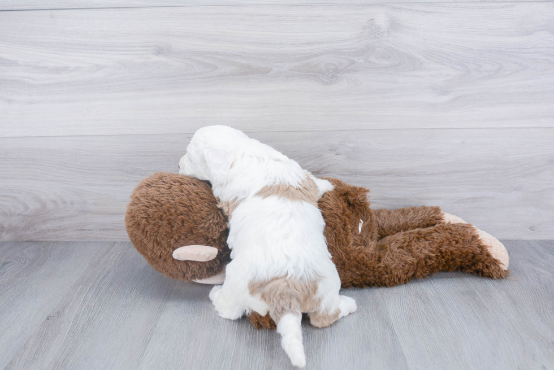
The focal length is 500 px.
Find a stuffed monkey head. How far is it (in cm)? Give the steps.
Position in the image: (179, 227)
Edge pixels: (143, 180), (221, 282)
Size in pixels = sqrt((221 - 143)^2 + (282 - 180)^2) = 128 px
Real size: about 18.9 cm
Depth = focal length * real size / size in pixels = 500 * 18.9 / 128 = 73.8 cm
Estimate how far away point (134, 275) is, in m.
0.823
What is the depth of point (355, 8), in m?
0.784
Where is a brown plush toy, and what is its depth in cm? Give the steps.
Position in the image: (348, 231)
Edge pixels: (125, 220), (506, 251)
Size in pixels = sqrt((506 - 125)^2 + (251 - 220)^2) = 382 px
Real size: about 58.4 cm
Depth = focal length * real size / size in pixels = 500 * 58.4 / 382 = 76.4 cm
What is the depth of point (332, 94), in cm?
81.8
